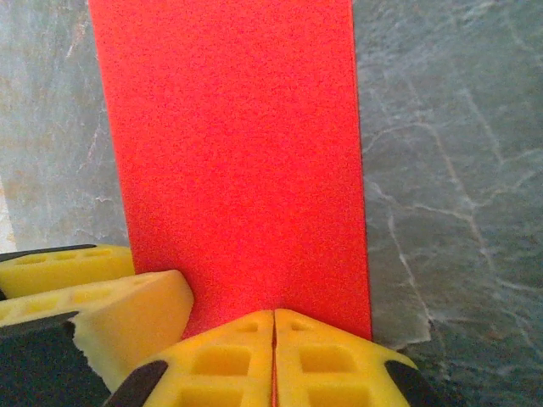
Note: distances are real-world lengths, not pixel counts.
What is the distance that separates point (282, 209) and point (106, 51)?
0.086 m

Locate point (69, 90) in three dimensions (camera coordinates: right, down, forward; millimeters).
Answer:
(-116, -62, 186)

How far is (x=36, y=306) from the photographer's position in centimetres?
9.0

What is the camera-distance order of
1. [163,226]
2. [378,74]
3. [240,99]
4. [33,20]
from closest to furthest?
[378,74], [240,99], [163,226], [33,20]

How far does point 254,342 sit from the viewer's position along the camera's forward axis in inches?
2.78

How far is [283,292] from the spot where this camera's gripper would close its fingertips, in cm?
1.2

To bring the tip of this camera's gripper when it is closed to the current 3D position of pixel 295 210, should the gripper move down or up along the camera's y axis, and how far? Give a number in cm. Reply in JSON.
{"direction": "up", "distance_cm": 3.3}

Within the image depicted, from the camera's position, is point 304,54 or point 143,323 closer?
point 304,54

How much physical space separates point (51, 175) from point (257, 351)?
9.77 inches

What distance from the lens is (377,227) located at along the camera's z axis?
0.069 metres

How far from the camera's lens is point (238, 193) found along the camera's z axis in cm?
9.1

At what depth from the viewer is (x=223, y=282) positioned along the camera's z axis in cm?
10.2

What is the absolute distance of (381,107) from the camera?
63mm

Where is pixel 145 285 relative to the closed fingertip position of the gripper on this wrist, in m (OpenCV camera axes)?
(-0.039, -0.010, 0.005)

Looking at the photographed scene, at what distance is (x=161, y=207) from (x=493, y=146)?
0.097 m

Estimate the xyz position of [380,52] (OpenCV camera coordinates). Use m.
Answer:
(0.020, -0.028, 0.062)

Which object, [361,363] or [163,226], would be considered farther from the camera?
[163,226]

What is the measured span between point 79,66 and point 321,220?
0.533 ft

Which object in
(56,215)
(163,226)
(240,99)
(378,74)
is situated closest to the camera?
(378,74)

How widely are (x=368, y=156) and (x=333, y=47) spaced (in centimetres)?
2.3

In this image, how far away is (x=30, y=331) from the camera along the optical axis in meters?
0.074

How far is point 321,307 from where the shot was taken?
8.1cm

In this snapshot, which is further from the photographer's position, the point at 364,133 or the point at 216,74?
the point at 216,74

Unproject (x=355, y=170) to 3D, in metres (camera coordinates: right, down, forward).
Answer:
(0.017, -0.006, 0.069)

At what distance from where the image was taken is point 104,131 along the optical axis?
160 mm

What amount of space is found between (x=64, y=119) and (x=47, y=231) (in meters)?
0.137

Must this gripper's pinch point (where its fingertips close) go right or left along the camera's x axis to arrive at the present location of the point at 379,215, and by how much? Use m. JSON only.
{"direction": "right", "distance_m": 0.021}
